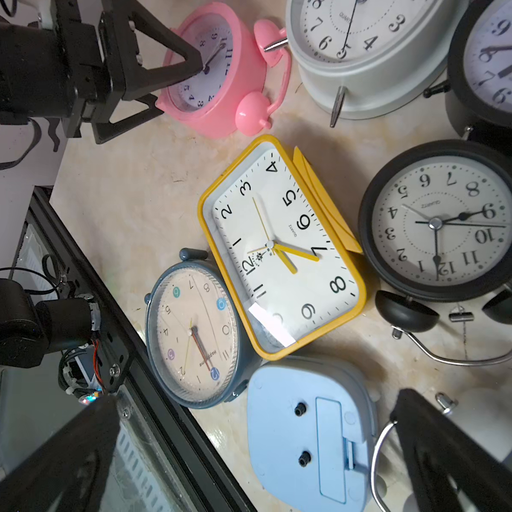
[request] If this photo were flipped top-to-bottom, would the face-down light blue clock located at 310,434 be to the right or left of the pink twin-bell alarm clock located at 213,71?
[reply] Right.
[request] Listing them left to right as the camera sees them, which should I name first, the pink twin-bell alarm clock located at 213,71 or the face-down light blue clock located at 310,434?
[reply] The pink twin-bell alarm clock.
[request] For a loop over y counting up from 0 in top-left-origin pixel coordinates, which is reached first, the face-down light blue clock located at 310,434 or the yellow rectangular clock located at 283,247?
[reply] The yellow rectangular clock.
